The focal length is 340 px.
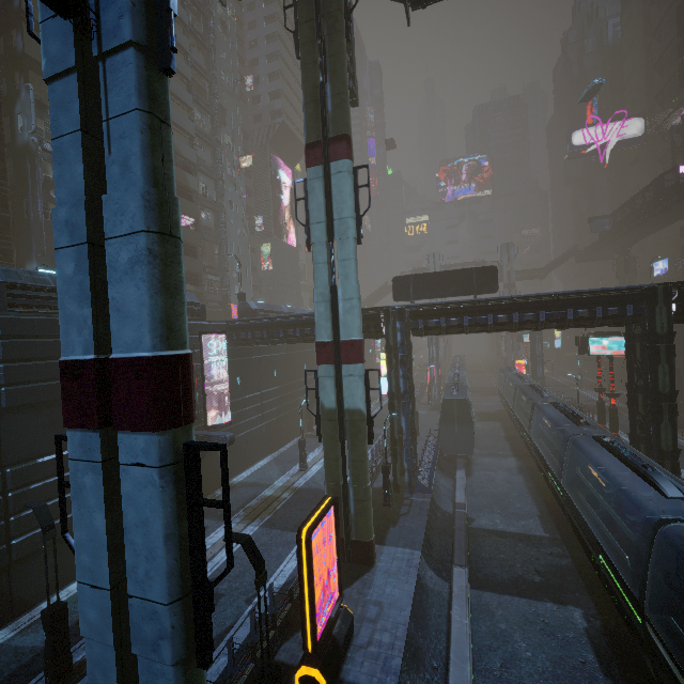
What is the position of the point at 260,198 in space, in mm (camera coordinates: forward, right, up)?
(55938, -13373, 23511)

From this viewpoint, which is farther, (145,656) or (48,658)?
(48,658)

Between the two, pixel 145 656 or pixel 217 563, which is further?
pixel 217 563

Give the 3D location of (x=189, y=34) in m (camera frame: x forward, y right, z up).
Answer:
(41.94, -18.68, 37.68)

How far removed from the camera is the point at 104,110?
512 cm

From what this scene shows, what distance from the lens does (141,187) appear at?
4895mm

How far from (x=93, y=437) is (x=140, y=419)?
1.10 m

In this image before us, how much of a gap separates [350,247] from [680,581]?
50.3 ft

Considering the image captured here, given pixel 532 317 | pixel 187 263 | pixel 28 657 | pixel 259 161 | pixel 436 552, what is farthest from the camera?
pixel 259 161

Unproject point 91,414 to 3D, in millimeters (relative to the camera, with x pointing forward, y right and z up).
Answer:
(5301, -3884, -1118)

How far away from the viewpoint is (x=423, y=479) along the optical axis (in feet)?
75.4

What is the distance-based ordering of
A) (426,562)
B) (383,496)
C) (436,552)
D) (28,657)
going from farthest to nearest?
(383,496) > (436,552) > (426,562) > (28,657)

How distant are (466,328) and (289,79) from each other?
58682mm

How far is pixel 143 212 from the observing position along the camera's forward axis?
490 centimetres

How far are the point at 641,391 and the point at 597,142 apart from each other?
255 ft

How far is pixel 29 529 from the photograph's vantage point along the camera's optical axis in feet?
45.4

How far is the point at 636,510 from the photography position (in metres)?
12.0

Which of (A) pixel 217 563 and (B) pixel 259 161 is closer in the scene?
(A) pixel 217 563

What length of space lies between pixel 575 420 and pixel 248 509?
1979cm

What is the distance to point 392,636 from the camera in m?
11.7

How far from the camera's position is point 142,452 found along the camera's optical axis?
16.5 ft

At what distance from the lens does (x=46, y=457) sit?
47.9ft

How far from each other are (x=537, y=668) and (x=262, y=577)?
1052 cm
